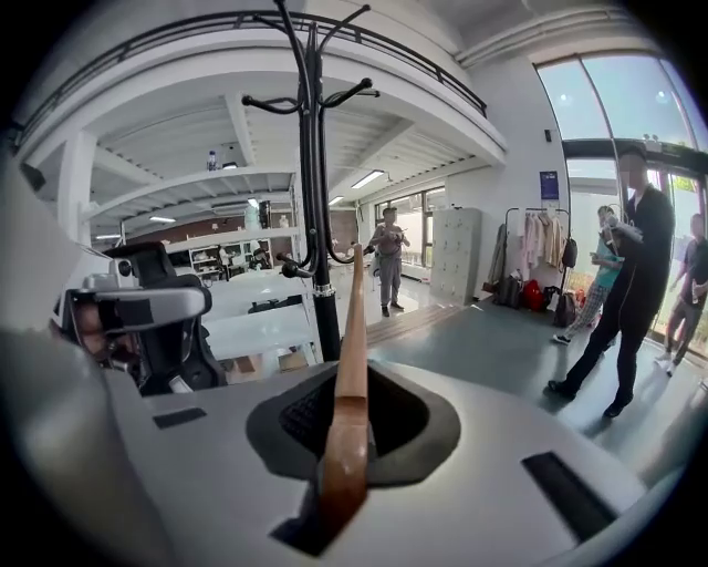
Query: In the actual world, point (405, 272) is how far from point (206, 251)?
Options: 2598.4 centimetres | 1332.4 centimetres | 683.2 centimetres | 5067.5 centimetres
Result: 683.2 centimetres
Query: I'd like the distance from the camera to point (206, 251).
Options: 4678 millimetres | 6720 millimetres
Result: 4678 millimetres
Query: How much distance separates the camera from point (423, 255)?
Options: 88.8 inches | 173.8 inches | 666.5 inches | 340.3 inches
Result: 173.8 inches
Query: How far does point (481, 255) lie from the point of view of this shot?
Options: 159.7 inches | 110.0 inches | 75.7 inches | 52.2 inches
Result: 110.0 inches
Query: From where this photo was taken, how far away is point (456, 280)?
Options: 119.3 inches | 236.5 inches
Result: 119.3 inches
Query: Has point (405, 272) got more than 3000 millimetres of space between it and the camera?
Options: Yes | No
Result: Yes
